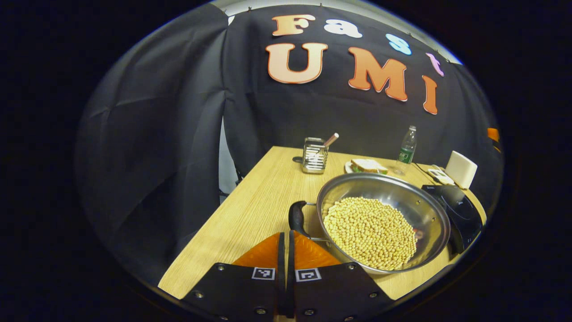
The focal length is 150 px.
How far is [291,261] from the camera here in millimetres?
82

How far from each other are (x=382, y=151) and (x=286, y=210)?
0.69 metres

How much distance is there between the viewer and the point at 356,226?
0.21 metres

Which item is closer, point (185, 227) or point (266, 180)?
point (266, 180)

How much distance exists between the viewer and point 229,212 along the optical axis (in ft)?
0.78

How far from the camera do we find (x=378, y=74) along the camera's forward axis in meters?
0.47

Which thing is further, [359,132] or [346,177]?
[359,132]

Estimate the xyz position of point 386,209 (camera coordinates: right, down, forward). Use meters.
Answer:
(0.220, 0.115, 0.242)

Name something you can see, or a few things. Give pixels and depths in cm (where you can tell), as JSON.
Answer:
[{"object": "utensil rack", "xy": [314, 155], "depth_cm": 43.1}, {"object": "water bottle", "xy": [407, 150]}, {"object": "pot", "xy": [384, 221], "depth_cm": 21.0}, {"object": "black induction cooktop", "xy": [460, 208]}, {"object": "wooden table", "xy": [250, 210], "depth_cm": 25.1}]

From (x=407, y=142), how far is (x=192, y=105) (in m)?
0.92

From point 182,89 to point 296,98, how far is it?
21.78 inches

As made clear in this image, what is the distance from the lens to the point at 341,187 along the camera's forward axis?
0.908ft

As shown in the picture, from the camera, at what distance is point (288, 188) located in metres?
0.34

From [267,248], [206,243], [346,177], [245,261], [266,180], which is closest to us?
[245,261]

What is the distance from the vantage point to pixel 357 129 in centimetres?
64.8

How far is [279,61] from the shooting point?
1.846 ft

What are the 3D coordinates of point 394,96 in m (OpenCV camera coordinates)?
(0.564, -0.397, 0.503)

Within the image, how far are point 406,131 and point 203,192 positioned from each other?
116.3cm
